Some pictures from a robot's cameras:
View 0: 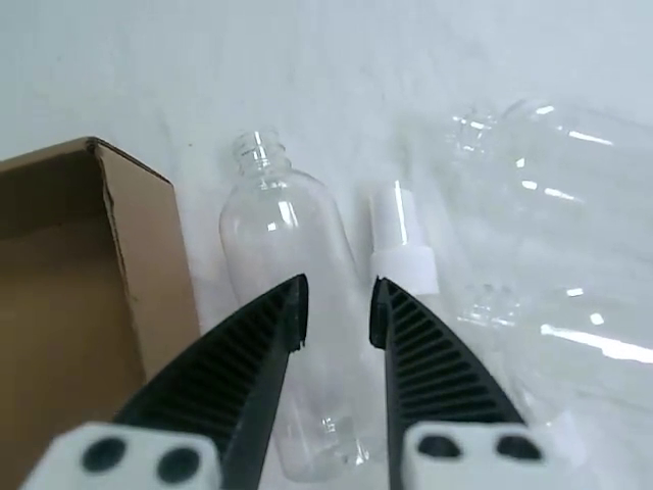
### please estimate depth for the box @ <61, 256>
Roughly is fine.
About 0.19 meters from the camera.

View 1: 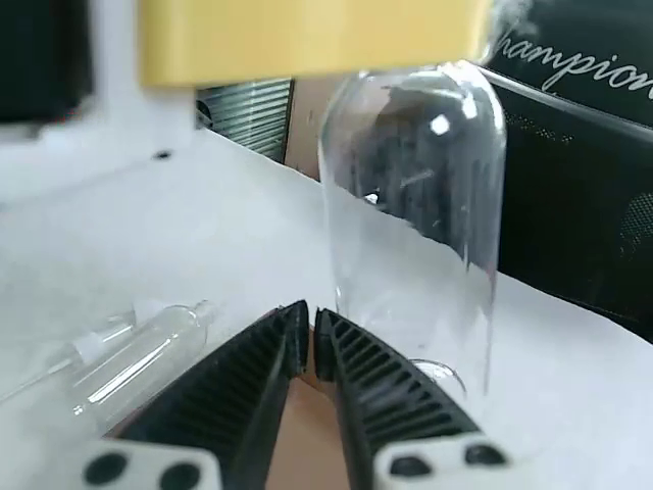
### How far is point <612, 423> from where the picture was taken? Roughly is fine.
I'd estimate 0.36 meters.

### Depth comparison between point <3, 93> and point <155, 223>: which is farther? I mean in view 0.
It would be point <3, 93>.

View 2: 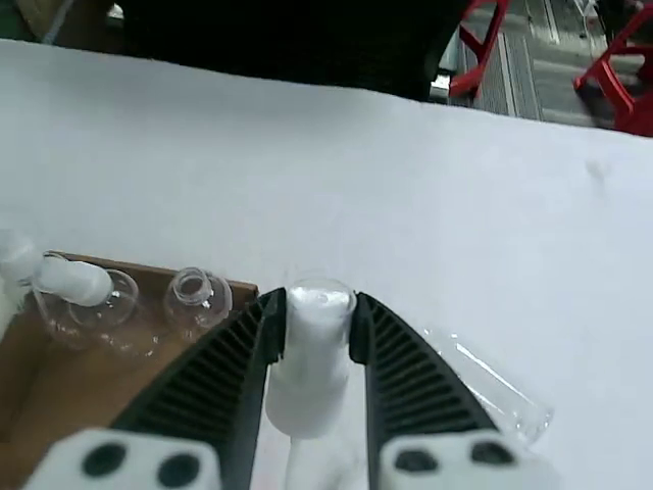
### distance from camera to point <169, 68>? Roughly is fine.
Depth: 0.49 meters.

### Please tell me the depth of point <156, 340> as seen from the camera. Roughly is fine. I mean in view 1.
Close to 0.34 meters.

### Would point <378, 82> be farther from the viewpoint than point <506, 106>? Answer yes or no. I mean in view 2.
No.

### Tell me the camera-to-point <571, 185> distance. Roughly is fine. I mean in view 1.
About 0.47 meters from the camera.

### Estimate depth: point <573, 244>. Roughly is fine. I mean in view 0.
It's roughly 0.16 meters from the lens.

